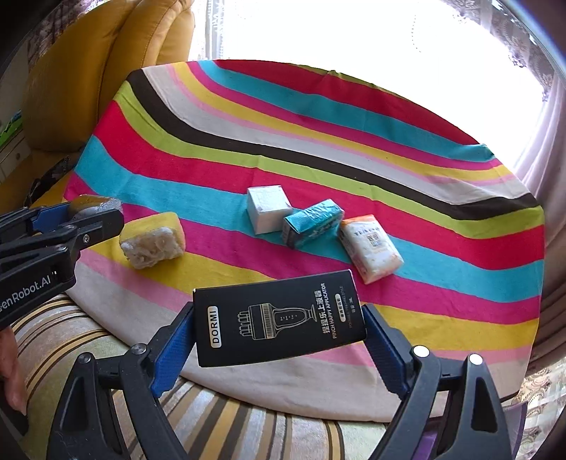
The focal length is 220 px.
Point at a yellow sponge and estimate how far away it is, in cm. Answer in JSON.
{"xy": [154, 241], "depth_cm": 18.3}
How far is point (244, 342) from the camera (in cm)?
8.8
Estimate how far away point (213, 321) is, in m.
0.091
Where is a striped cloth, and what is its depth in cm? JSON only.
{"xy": [318, 184], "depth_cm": 32.2}
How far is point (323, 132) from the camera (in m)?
0.446
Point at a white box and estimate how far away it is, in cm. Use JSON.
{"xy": [267, 209], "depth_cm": 22.6}
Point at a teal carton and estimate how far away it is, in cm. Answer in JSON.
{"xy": [311, 223], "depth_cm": 22.5}
